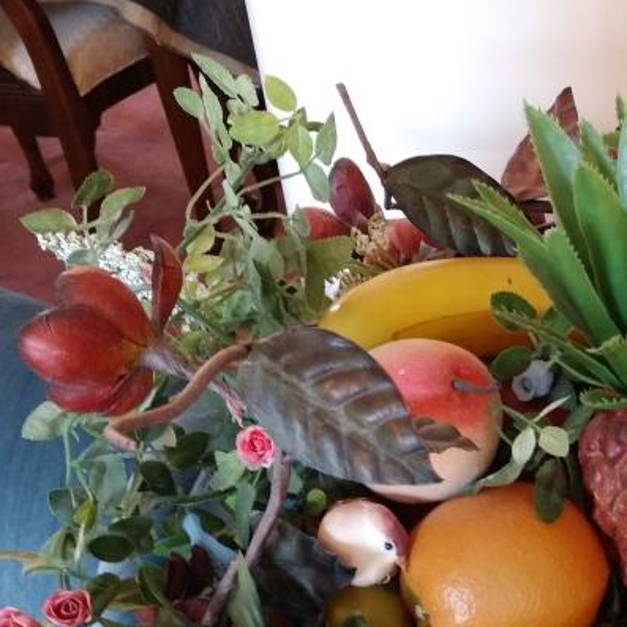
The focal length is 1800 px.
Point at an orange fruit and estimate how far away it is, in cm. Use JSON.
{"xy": [504, 577], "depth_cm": 71.1}
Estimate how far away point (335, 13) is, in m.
0.911
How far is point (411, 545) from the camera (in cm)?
73.4
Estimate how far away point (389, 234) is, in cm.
86.6
